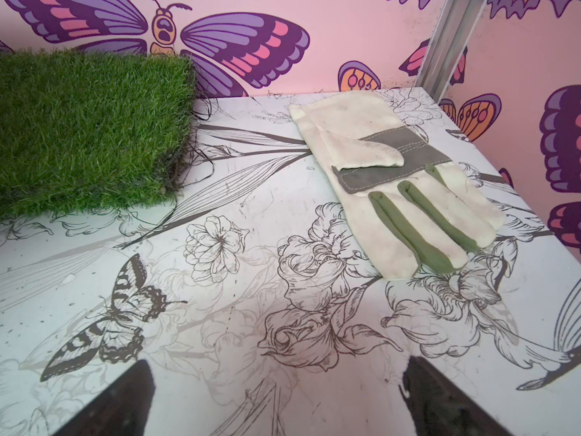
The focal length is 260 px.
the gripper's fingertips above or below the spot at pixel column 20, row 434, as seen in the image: above
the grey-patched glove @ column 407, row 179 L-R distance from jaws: 12 cm to the right
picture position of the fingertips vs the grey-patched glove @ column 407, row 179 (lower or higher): lower
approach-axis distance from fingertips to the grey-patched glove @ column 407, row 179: 18 cm
